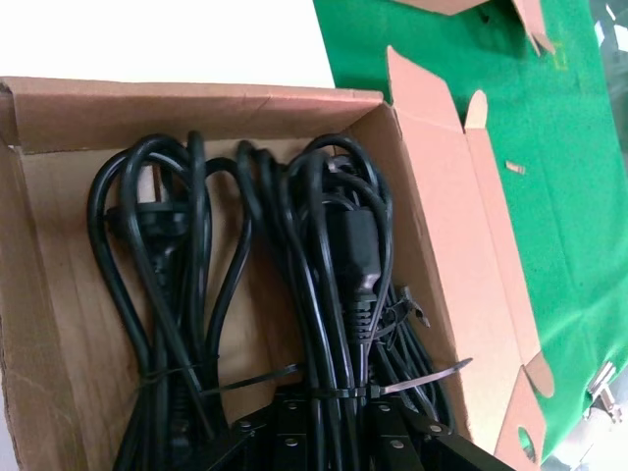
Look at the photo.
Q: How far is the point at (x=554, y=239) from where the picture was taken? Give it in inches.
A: 17.8 in
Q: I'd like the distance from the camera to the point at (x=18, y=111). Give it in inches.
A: 5.2 in
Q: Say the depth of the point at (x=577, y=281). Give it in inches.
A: 18.4 in
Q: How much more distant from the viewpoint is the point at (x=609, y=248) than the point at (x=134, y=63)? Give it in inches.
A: 13.3 in
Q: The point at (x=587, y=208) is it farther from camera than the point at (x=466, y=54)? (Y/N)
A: Y
